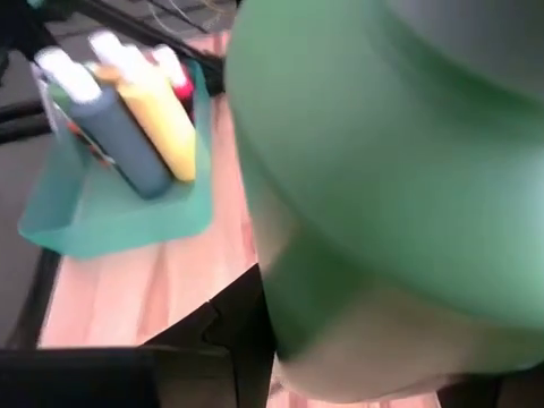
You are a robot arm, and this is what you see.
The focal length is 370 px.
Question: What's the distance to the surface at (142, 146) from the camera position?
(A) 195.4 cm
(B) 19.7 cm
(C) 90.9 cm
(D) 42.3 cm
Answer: D

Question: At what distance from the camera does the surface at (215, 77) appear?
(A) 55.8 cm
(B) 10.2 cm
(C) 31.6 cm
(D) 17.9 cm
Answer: A

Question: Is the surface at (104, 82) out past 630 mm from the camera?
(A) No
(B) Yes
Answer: A

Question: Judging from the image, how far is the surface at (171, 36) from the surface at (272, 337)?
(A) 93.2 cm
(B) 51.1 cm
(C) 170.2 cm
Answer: B

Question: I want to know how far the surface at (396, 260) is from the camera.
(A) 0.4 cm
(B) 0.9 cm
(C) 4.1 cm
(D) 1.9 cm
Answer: C

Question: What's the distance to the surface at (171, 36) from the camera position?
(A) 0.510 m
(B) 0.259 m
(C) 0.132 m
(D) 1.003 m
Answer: A

